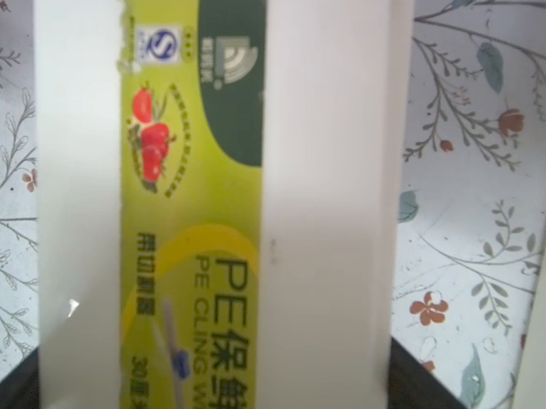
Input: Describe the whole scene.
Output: A white box of PE cling wrap with a yellow-green and dark green label lies on a pale surface patterned with leafy branches and reddish flowers. The label has Chinese and English text and a picture of red fruit, and it appears turned sideways. Dark gripper parts show at the bottom on either side of the box.
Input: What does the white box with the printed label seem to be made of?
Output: Smooth plastic or coated cardboard
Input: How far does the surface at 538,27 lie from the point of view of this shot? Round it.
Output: 17 cm
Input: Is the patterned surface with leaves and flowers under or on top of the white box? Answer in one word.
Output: Under
